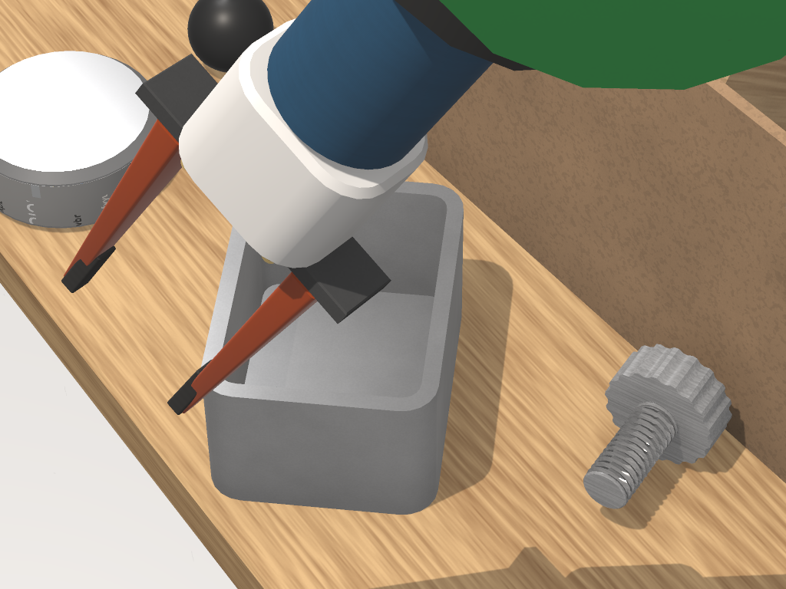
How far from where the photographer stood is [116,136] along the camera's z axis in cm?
111.5

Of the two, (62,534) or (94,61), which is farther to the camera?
(62,534)

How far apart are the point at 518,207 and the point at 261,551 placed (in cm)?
19.8

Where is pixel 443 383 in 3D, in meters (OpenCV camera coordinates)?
(0.020, 0.035, 1.005)

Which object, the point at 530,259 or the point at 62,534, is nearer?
the point at 530,259

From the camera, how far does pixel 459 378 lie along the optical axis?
106.7cm

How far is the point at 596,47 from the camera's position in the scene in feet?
1.889

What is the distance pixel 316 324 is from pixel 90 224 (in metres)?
0.116

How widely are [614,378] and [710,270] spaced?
6.0 centimetres

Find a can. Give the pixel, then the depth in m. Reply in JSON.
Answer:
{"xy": [67, 136], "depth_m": 1.116}

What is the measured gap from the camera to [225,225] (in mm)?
1127

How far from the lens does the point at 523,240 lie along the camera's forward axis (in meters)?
1.113

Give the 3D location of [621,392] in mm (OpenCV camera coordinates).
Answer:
(91, 39, 1022)

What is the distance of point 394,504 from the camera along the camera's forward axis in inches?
39.94

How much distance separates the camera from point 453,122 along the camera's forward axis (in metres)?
1.114

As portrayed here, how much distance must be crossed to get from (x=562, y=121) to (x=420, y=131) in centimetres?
37.3

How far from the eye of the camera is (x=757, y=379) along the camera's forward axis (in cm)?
100.8

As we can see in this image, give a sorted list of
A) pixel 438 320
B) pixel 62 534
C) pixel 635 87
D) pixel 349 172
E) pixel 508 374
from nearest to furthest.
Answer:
pixel 635 87 < pixel 349 172 < pixel 438 320 < pixel 508 374 < pixel 62 534

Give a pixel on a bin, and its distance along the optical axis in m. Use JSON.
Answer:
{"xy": [347, 357], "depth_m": 1.071}
